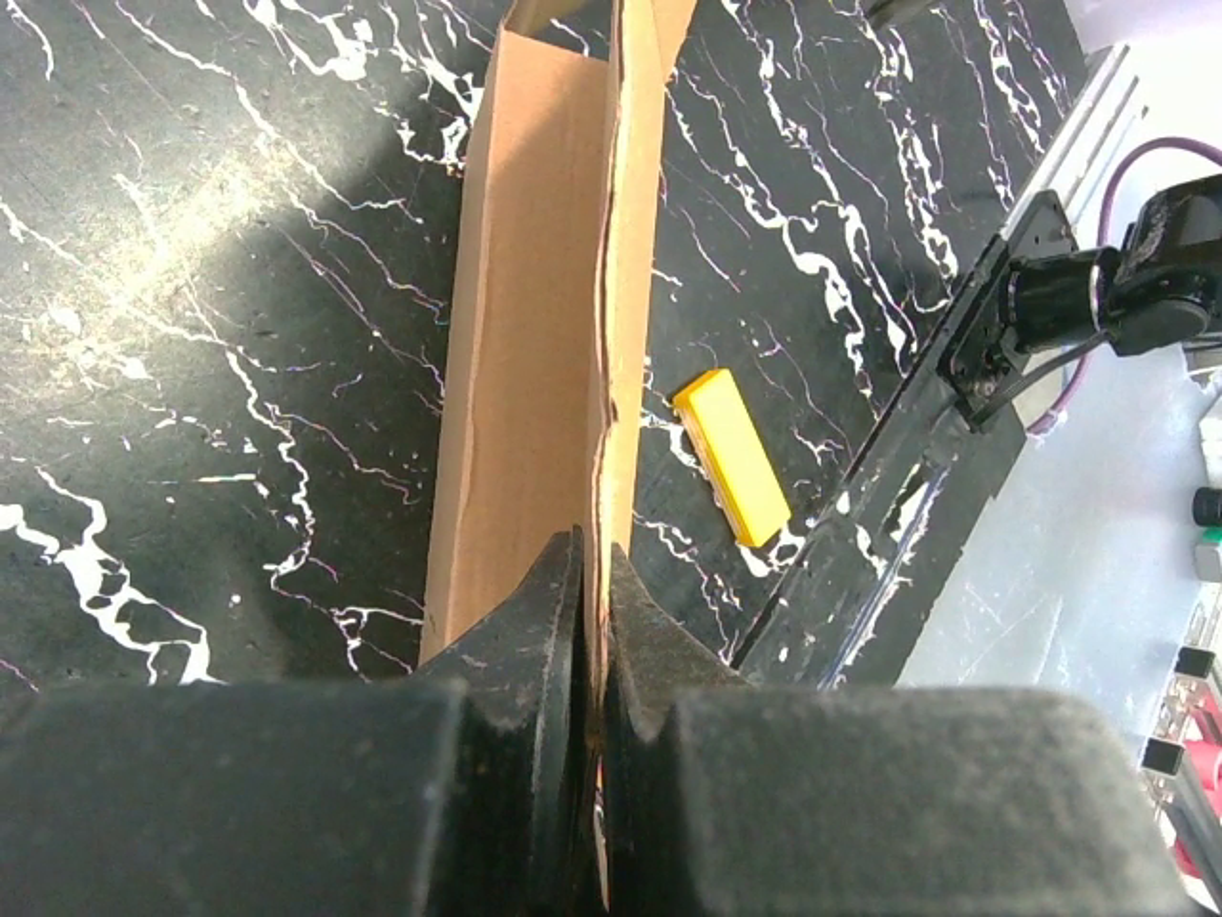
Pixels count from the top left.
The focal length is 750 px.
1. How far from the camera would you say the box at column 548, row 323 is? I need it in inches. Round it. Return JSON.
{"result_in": 8}
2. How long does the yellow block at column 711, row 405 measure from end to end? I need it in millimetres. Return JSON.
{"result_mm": 90}
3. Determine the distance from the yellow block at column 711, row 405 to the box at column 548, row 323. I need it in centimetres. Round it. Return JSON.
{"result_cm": 17}
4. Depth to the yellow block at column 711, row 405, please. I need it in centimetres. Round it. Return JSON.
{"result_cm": 36}
